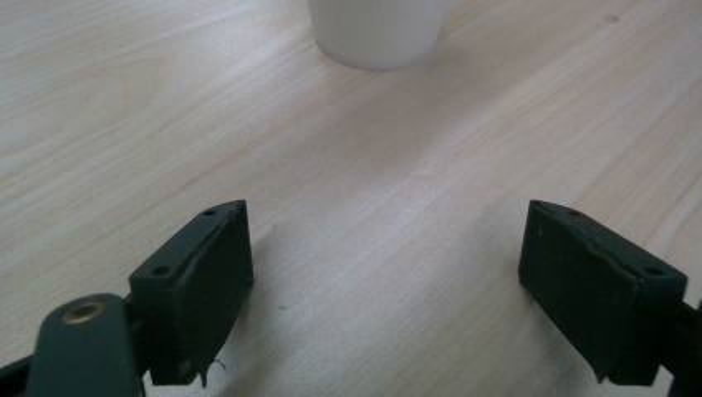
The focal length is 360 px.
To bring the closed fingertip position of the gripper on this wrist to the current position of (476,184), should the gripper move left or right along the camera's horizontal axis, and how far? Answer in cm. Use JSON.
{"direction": "right", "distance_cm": 3.2}

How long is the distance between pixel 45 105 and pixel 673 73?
25.1cm

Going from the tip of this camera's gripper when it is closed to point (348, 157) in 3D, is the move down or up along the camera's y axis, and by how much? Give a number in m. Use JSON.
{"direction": "up", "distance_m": 0.022}

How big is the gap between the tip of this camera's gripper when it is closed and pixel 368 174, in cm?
1.9

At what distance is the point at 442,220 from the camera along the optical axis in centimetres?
11.4

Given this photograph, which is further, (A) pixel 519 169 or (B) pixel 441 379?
(A) pixel 519 169

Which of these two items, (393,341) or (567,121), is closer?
(393,341)

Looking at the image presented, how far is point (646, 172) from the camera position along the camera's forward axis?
0.12 metres

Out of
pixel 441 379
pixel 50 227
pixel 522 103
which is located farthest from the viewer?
pixel 522 103

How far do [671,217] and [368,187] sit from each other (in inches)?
3.80

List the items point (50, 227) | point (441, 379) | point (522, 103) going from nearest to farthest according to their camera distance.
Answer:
point (441, 379), point (50, 227), point (522, 103)

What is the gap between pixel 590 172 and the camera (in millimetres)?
122

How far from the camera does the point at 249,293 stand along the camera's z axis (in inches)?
4.08

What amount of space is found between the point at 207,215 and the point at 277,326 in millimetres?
38

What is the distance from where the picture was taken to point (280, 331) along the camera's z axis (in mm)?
98

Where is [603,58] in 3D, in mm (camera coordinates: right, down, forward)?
(107, -59, 151)

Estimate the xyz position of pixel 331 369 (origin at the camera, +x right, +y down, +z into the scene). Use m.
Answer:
(-0.005, 0.044, 0.093)

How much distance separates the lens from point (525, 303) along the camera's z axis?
9.9 centimetres

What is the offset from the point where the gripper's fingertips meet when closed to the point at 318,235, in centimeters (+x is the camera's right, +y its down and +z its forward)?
(-2.0, 0.4, -0.1)

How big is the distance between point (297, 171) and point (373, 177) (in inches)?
1.04

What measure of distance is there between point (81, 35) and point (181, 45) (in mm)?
46

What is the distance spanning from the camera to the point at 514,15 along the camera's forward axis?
0.17 m

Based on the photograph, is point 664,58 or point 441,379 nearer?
point 441,379

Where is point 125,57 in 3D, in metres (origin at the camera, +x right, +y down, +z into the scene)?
(-0.096, -0.060, 0.151)

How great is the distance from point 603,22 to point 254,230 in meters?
0.18

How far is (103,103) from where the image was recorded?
13.9cm

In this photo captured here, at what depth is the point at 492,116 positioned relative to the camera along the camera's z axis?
13.6cm
